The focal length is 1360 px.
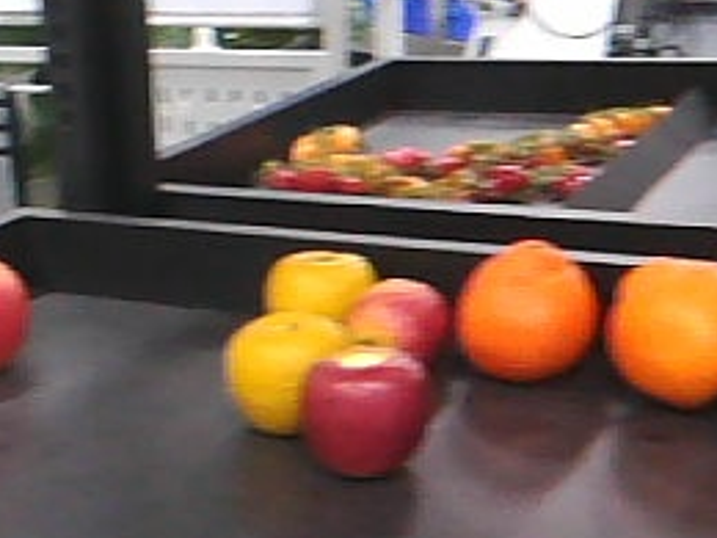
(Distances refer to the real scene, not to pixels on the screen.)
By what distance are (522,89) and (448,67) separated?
0.106m

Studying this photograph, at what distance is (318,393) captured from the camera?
803 millimetres

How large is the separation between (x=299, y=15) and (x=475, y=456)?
107.4 cm

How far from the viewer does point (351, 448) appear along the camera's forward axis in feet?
2.592

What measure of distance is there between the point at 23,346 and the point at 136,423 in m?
0.199

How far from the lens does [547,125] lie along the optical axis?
1753mm

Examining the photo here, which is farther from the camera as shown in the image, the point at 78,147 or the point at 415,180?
the point at 415,180

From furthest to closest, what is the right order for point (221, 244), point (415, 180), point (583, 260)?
point (415, 180), point (221, 244), point (583, 260)

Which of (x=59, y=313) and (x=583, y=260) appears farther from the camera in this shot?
(x=59, y=313)

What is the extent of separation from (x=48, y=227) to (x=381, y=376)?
1.562 ft

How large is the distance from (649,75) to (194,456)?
42.69 inches

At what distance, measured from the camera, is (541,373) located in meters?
0.938

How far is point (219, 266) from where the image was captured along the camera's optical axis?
3.678 feet

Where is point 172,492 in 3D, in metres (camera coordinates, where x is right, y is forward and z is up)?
(-0.111, 0.799, -0.133)

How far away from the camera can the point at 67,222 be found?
116.3 cm

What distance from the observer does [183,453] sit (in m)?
0.850

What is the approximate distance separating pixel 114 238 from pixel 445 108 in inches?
32.36

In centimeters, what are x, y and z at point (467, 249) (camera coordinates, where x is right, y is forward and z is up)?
(8.0, 103.2, 1.4)

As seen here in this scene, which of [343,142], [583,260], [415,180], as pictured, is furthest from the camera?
[343,142]

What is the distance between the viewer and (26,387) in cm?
97.1

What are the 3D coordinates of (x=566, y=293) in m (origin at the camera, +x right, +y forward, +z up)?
(0.138, 0.927, -0.017)

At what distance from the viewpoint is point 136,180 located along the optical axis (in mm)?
1219
